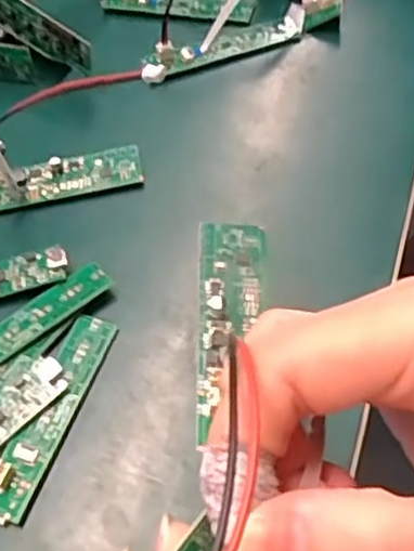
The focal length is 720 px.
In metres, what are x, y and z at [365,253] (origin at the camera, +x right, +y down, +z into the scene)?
(0.070, -0.010, 0.320)

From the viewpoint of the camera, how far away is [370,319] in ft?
0.451

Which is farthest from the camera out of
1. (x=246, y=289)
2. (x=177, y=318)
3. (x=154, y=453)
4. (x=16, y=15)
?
(x=16, y=15)

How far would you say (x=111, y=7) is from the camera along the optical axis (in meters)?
0.402

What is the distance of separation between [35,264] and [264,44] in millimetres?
171

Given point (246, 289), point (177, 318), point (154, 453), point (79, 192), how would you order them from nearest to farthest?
1. point (246, 289)
2. point (154, 453)
3. point (177, 318)
4. point (79, 192)

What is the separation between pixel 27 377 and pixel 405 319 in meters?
0.178

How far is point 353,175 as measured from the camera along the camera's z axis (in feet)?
1.117

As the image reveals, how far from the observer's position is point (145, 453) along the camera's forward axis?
0.266 meters

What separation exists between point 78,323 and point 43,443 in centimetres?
5.2

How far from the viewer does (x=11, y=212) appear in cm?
32.6

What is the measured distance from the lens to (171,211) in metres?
0.326

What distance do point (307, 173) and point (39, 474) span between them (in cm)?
17.9

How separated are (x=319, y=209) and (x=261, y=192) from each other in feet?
0.090

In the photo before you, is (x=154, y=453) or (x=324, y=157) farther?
(x=324, y=157)

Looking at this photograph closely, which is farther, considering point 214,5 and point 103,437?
point 214,5

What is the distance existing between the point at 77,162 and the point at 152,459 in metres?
0.146

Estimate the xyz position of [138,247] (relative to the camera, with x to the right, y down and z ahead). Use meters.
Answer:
(-0.030, -0.012, 0.318)

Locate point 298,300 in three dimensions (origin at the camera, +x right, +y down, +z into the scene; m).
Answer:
(0.040, 0.011, 0.314)

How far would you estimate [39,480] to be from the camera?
25.9 centimetres

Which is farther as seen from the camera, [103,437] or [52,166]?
[52,166]

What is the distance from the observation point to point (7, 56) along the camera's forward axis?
367 mm

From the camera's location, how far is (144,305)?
303 millimetres
